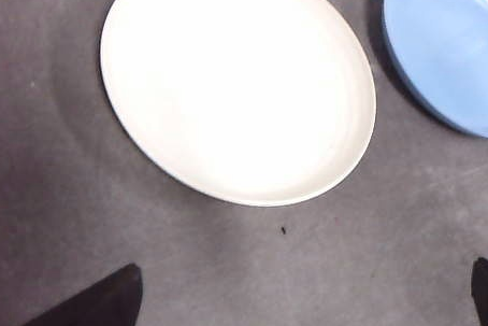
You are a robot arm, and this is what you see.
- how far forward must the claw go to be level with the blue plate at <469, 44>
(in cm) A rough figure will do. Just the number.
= 40
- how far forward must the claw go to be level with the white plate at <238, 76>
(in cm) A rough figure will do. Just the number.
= 26
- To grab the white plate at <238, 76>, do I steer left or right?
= left
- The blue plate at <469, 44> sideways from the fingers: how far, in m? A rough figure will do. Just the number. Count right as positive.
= +0.16
